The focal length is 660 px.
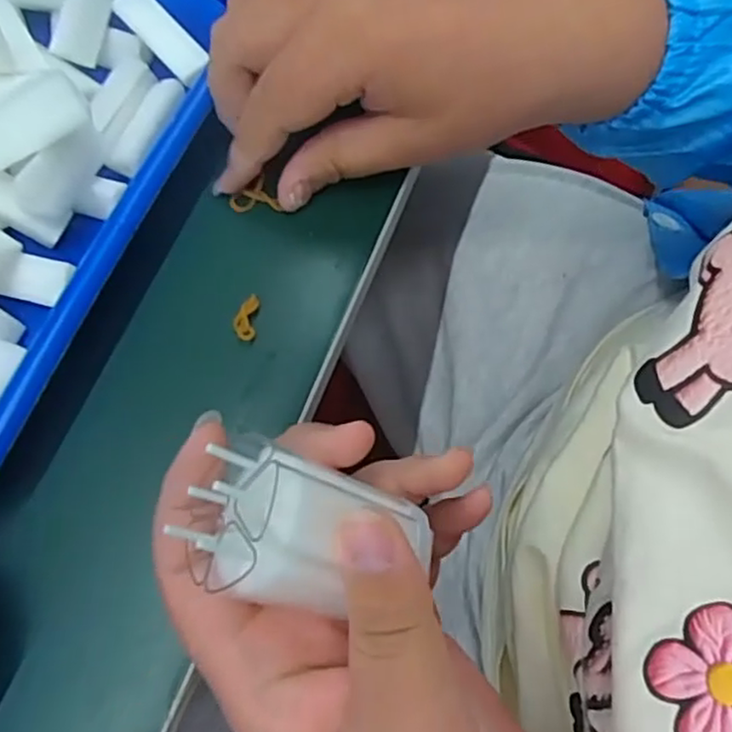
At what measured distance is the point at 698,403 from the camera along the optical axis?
0.191 meters

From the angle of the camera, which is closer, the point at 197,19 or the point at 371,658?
the point at 371,658

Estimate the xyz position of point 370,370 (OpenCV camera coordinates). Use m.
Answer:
(0.003, 0.003, 0.490)

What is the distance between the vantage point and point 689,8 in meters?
0.261

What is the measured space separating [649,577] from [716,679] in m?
0.028

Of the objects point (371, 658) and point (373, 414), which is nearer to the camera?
point (371, 658)

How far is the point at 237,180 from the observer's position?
10.71 inches

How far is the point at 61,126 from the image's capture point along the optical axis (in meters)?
0.239

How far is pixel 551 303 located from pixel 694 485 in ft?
0.775

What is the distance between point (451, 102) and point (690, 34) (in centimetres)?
10.6

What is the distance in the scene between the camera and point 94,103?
283mm

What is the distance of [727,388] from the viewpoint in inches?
7.36

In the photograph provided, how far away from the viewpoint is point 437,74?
236 millimetres

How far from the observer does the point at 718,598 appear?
0.547ft

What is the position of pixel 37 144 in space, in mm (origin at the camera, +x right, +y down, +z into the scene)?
(-121, -82, 240)

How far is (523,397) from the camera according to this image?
0.397m

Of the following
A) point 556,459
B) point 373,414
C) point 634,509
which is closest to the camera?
point 634,509

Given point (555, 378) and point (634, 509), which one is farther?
point (555, 378)

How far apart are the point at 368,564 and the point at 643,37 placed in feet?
0.758

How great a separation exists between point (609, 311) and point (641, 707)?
0.881 ft

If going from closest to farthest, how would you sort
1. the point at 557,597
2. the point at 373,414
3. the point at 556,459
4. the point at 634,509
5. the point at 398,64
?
the point at 634,509, the point at 398,64, the point at 557,597, the point at 556,459, the point at 373,414

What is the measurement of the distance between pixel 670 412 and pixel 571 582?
10.1cm

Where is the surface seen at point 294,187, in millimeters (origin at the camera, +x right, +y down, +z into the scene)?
(-30, -75, 274)
